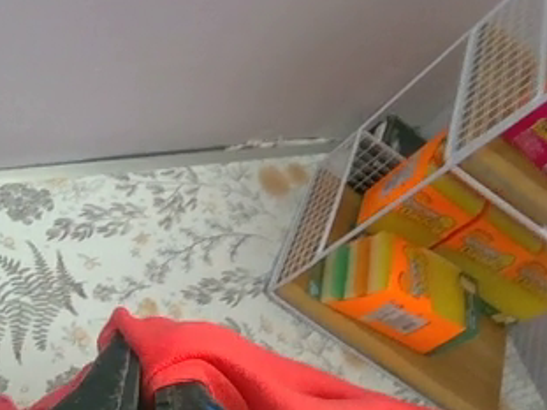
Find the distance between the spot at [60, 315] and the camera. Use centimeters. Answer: 55.5
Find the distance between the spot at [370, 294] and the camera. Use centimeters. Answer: 68.1
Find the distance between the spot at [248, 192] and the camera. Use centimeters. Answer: 74.9
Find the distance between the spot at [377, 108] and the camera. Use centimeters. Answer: 87.3
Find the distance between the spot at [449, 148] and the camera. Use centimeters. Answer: 54.7
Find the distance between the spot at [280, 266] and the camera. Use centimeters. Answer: 71.7
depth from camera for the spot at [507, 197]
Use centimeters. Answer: 55.1
